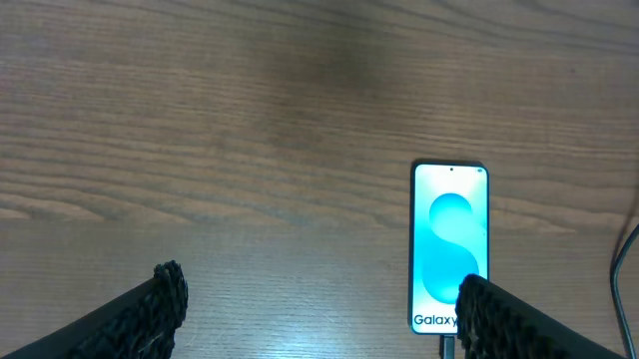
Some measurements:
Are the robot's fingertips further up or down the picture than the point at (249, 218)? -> In the picture, the robot's fingertips appear further down.
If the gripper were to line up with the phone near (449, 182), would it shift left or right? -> I'm going with right.
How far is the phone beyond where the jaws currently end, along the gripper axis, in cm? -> About 20.3 cm, forward only.
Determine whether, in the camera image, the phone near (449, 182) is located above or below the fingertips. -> In the camera image, the phone near (449, 182) is above the fingertips.
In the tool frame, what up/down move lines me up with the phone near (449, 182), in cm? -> The gripper should go 6.5 cm down.
